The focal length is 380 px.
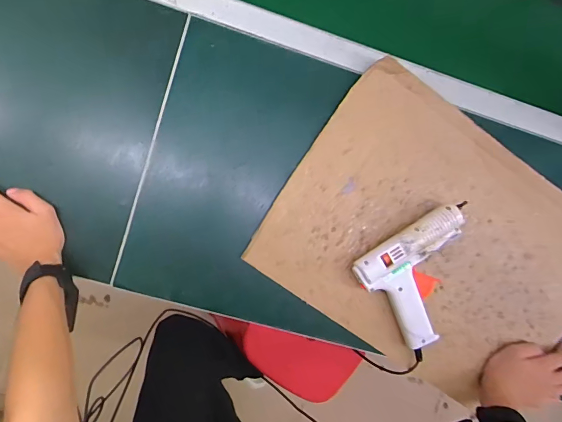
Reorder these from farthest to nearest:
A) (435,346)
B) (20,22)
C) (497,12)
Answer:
(497,12) > (435,346) > (20,22)

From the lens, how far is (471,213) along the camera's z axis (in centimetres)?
61.8

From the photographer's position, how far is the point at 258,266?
0.55 metres

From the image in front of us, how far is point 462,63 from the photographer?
132.4 cm

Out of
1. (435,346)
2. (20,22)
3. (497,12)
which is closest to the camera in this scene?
(20,22)

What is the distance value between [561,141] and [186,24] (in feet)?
1.98

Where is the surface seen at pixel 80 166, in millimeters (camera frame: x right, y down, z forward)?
(-284, -63, 514)

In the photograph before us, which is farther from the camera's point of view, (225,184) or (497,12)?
(497,12)

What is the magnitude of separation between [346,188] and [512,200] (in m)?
0.26

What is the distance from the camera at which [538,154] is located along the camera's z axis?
676 mm

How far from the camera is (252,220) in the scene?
22.03 inches

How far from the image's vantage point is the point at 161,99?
0.52 meters

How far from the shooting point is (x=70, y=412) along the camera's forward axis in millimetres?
313

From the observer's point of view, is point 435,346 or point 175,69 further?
point 435,346

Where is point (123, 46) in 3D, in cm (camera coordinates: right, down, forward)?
(-22.6, -23.4, 52.5)

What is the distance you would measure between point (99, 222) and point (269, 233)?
24.0cm

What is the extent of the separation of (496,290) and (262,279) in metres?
0.36

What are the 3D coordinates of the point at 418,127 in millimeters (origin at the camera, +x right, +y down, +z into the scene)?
(199, -123, 586)

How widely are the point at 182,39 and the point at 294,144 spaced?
0.22m

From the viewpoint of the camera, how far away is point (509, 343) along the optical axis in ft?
2.05

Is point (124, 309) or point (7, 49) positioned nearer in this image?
point (7, 49)

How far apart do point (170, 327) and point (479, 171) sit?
0.58m

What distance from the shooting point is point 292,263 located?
0.56 meters
